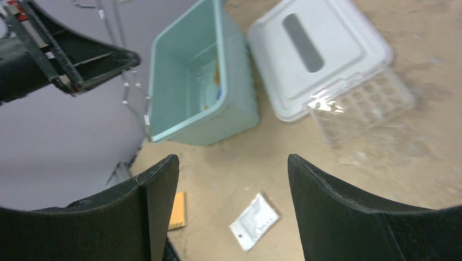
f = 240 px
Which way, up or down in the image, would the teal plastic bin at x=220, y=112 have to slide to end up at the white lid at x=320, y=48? up
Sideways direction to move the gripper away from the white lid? left
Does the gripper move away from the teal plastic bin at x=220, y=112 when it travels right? yes
